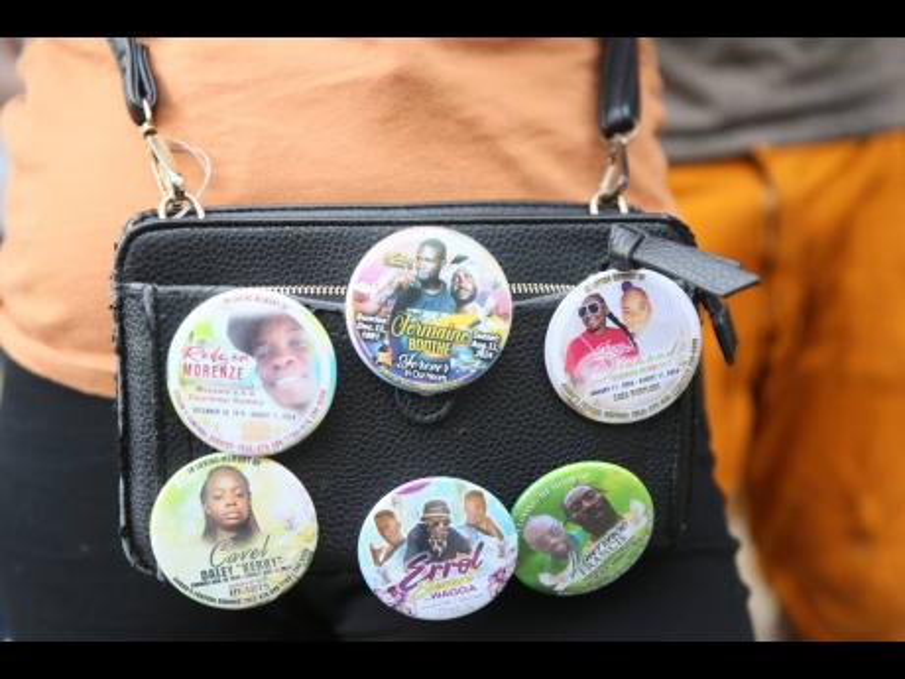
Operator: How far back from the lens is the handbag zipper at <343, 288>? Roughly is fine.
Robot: Approx. 0.54 metres.
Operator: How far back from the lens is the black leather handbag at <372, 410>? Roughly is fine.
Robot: Approx. 0.54 metres.
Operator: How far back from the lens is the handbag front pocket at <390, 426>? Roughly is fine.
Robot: Approx. 0.54 metres.
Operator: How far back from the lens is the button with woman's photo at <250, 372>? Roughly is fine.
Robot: Approx. 0.53 metres.
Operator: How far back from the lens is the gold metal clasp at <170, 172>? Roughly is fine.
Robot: Approx. 0.54 metres.
